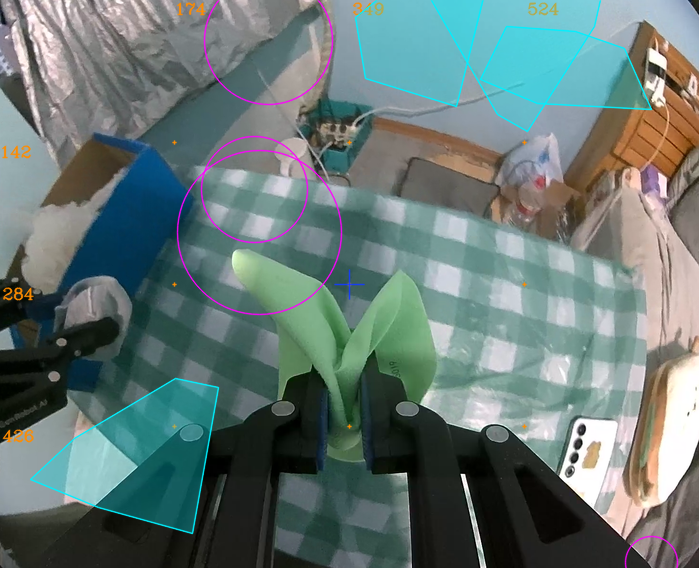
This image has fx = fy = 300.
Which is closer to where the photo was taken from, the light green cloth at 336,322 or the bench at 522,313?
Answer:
The light green cloth
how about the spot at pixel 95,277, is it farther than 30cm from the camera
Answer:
Nope
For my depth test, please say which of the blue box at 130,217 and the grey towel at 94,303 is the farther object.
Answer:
The blue box
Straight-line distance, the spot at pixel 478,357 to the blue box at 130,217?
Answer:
37.5cm
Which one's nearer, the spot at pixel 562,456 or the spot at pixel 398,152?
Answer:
The spot at pixel 562,456
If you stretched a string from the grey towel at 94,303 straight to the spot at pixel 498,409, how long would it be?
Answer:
31.5cm
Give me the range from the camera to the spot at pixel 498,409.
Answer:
22.2cm
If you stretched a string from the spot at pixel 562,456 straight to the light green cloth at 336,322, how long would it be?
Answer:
27.2cm
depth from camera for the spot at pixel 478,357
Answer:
24.1cm
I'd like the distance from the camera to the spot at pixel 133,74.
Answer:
35.1cm
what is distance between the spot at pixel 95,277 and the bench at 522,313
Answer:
35.2cm
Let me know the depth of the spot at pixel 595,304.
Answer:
23.8cm
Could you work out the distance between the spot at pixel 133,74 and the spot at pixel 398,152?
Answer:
108.1cm
